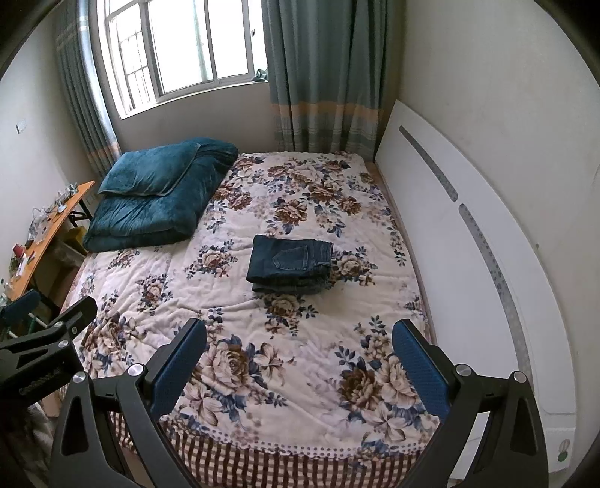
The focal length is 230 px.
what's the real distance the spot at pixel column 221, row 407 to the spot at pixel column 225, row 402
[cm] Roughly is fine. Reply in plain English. A straight line from the spot at pixel column 221, row 407 to the spot at pixel column 225, row 402 would be 2 cm long.
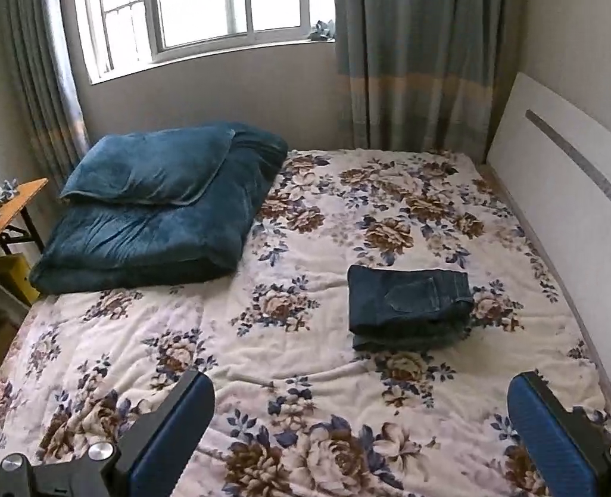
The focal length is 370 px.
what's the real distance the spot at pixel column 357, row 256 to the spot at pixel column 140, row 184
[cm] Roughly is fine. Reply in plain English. A straight line from the spot at pixel column 357, row 256 to the spot at pixel column 140, row 184 would be 80 cm long.
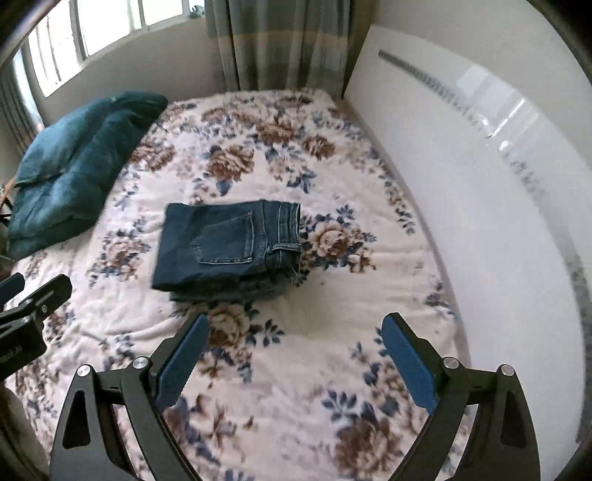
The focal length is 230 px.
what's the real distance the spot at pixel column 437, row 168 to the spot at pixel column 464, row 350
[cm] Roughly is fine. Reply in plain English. A straight line from the spot at pixel column 437, row 168 to the spot at pixel column 464, row 350 would be 50 cm long.
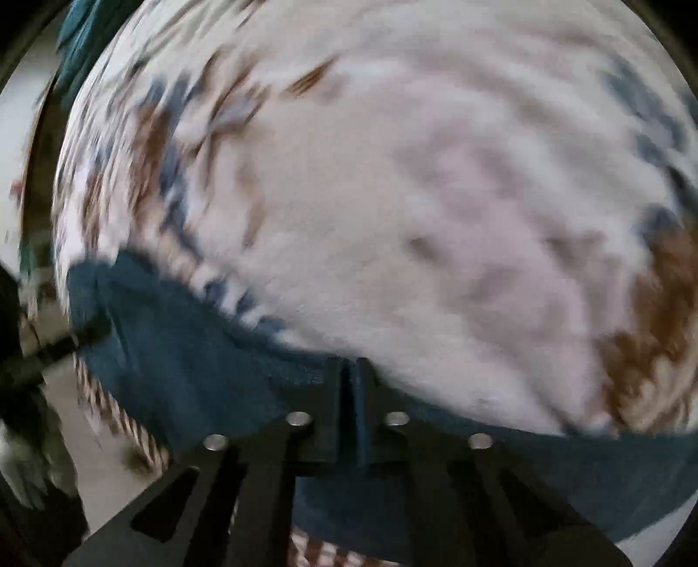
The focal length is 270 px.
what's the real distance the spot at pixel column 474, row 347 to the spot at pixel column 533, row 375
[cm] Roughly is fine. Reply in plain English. A straight line from the spot at pixel column 474, row 347 to the spot at pixel column 533, row 375 would be 3 cm long.
